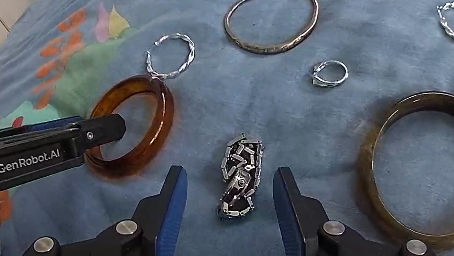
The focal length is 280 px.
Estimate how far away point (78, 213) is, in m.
0.147
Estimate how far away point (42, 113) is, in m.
0.225
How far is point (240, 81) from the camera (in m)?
0.169
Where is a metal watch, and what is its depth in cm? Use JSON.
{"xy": [242, 183], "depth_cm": 12.9}
